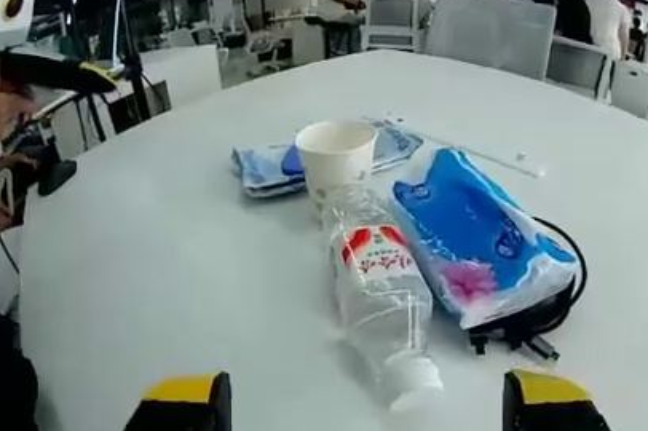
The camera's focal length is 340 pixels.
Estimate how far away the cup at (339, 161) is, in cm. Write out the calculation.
Real size ≈ 6.4 cm
Endpoints: (303, 172), (374, 152)
Size in pixels = √((374 − 303)² + (172 − 152)²) = 74 px
Depth = focal length × real size / size in pixels = 340 × 6.4 / 74 = 29.4 cm
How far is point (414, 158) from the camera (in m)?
0.436
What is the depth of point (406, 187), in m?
0.285
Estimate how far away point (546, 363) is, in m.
0.201
